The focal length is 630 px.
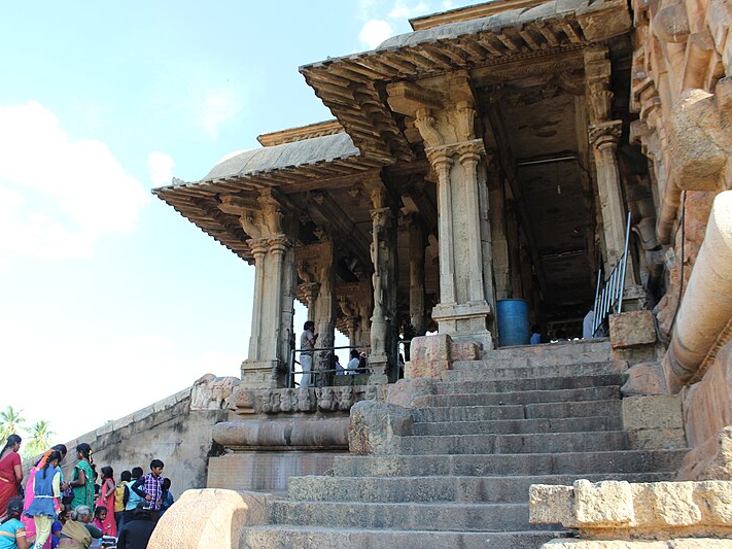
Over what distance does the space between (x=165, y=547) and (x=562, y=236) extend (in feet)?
44.9

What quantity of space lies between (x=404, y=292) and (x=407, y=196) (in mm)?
5387

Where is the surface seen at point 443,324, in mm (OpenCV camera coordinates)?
(973, 636, 7995)

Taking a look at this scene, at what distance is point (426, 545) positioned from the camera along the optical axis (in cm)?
337

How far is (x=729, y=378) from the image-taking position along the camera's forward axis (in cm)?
275

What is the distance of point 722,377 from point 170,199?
10.1 m

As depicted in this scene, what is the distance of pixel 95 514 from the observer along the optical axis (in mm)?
7344

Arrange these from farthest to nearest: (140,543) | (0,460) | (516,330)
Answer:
1. (516,330)
2. (0,460)
3. (140,543)

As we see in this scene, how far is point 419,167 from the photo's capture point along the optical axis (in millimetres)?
11468

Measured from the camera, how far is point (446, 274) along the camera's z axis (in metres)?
8.23

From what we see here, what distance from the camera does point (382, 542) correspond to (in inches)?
136

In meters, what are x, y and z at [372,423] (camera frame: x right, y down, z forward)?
(0.05, 1.17, 4.98)

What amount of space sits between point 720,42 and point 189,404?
9452mm

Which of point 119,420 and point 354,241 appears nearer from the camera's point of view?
point 119,420

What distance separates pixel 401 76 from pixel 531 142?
3517mm

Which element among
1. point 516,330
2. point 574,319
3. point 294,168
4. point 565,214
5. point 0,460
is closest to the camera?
point 0,460

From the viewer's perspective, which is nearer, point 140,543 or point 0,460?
point 140,543

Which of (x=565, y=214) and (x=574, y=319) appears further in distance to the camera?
(x=574, y=319)

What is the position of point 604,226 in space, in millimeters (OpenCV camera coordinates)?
(3027, -614, 8066)

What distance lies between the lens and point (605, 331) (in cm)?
769

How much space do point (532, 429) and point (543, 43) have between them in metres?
5.09

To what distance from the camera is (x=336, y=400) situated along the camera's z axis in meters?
9.26

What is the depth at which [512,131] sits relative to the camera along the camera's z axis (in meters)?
10.6
